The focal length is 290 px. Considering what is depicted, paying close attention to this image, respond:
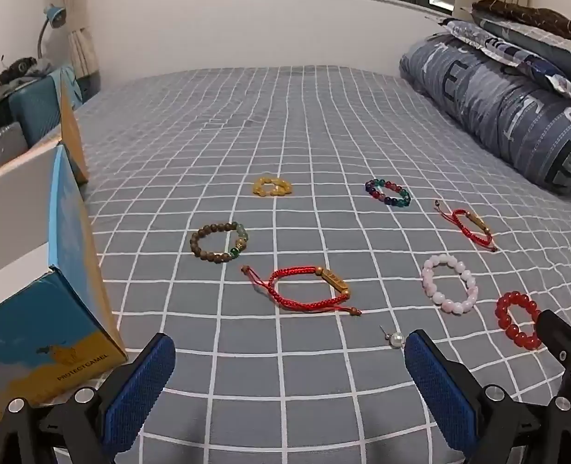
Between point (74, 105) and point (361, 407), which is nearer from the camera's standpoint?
point (361, 407)

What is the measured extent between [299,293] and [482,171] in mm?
522

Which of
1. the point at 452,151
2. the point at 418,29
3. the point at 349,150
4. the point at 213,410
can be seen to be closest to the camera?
the point at 213,410

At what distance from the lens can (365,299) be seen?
240 millimetres

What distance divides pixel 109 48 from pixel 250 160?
1183 mm

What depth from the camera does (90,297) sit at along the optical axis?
167mm

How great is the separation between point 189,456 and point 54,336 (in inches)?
4.63

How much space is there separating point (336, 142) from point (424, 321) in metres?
0.433

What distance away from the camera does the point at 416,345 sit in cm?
9.6

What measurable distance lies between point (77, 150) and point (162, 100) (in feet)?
1.996

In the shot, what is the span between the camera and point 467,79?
64.3 centimetres

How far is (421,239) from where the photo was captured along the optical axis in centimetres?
30.7

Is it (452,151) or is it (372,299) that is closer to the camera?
(372,299)

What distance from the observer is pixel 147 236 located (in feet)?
0.990

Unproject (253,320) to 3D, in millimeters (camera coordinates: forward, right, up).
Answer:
(223, -26, -71)

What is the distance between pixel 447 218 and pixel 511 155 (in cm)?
47.1

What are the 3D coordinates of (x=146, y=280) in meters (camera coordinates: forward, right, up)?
(0.254, -0.136, -0.045)

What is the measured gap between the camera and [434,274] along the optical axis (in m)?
0.266

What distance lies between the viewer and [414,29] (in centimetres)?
92.9

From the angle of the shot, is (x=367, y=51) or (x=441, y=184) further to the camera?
(x=367, y=51)

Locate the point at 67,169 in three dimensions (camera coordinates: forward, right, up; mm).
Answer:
(242, -240, 76)

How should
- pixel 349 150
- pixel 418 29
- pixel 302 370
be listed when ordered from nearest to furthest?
pixel 302 370, pixel 349 150, pixel 418 29

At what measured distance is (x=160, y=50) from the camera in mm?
996
